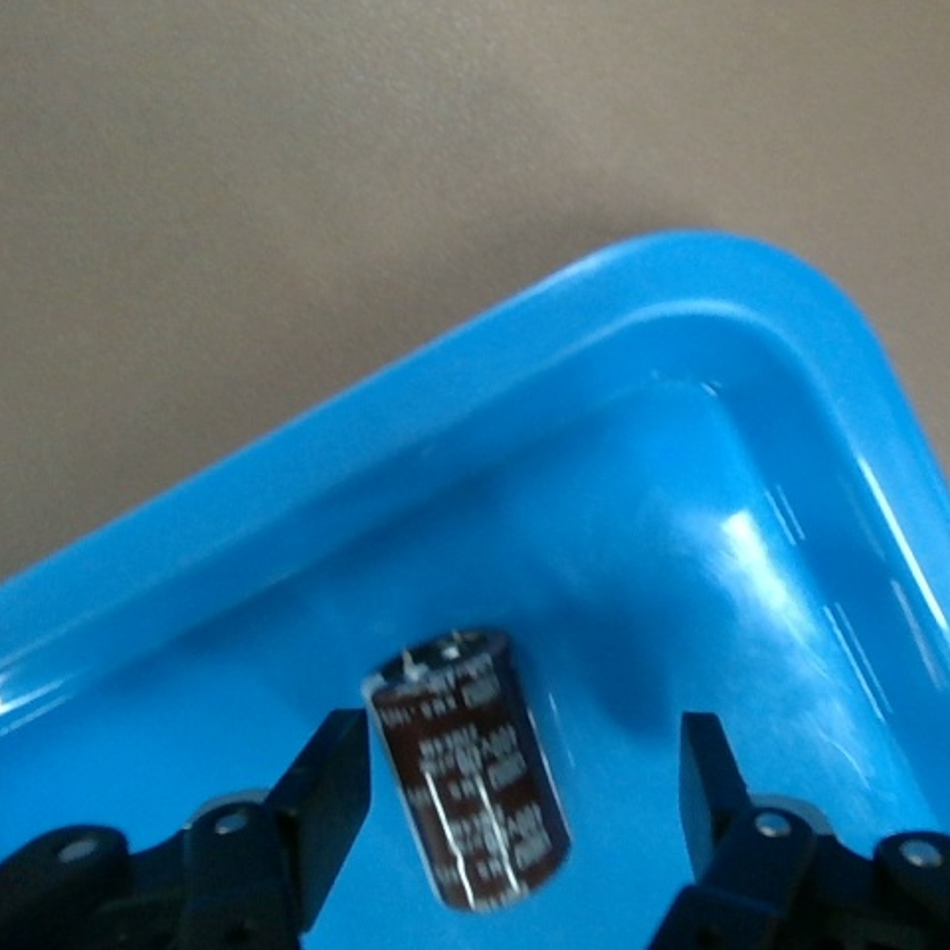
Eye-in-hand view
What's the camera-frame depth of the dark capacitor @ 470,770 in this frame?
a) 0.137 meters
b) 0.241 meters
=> a
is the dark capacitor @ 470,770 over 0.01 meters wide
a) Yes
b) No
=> a
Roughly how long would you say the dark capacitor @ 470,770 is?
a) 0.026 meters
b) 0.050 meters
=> b
